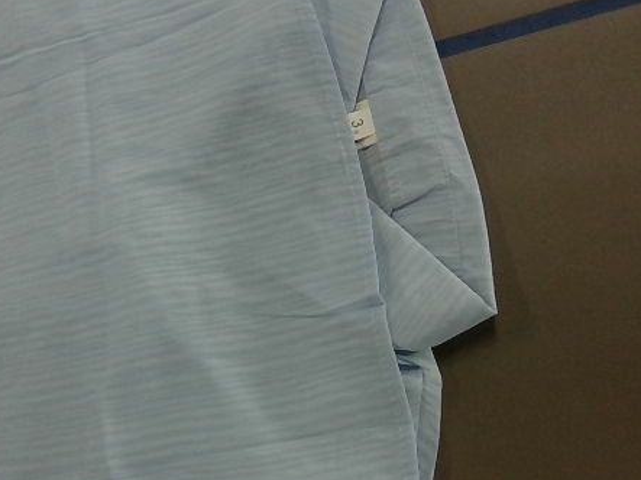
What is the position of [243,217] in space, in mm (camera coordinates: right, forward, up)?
(-40, 350, 12)

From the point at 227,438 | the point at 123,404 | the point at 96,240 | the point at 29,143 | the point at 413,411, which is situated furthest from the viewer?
the point at 29,143

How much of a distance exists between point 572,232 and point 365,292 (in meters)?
0.10

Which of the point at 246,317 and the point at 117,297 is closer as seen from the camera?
the point at 246,317

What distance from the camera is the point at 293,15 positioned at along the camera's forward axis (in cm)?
36.9

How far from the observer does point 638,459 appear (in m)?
0.28

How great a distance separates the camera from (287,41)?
366 mm

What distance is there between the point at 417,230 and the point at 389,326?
4.8 centimetres

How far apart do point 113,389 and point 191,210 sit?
10.3cm

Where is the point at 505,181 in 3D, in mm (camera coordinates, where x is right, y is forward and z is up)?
(88, 315, 28)

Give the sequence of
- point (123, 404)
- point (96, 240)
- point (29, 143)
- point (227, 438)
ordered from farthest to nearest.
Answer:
point (29, 143) → point (96, 240) → point (123, 404) → point (227, 438)

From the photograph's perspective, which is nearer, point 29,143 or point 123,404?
point 123,404

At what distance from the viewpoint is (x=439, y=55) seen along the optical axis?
338mm

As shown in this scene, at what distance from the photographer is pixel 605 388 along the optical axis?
0.28 meters

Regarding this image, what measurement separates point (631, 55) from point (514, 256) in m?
0.11

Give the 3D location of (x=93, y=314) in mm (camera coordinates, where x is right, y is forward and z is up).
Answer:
(-124, 368, -41)

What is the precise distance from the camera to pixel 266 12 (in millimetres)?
374

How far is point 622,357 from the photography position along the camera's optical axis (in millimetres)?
284

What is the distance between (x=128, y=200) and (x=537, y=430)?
0.795 ft

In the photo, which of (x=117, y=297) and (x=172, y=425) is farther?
(x=117, y=297)

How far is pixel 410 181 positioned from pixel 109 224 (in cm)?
17.0

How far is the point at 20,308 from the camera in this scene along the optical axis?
38.3cm

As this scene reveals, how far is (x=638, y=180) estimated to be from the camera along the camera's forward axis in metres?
0.30
